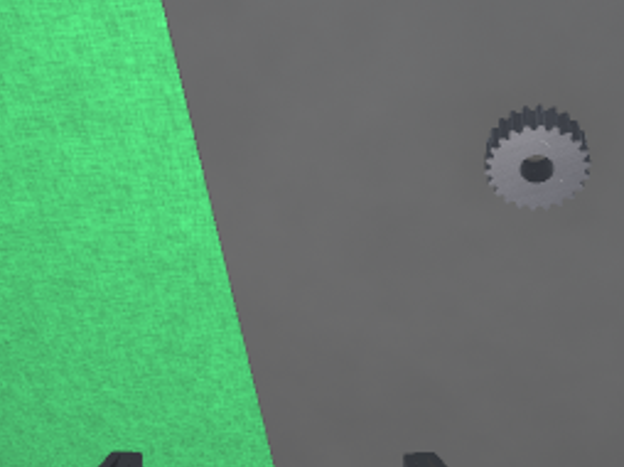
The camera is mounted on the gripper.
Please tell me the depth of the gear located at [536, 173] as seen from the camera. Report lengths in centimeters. Close to 34.6 centimeters.
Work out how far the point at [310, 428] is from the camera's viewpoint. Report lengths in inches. About 19.6 inches.
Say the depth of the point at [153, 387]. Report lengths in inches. The point at [153, 387] sits about 66.8 inches away.
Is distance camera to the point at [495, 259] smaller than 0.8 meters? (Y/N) Y
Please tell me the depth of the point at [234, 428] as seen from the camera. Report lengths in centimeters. The point at [234, 428] sits about 171.8 centimeters away.
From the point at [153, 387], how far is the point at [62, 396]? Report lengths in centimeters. About 26.5 centimeters.
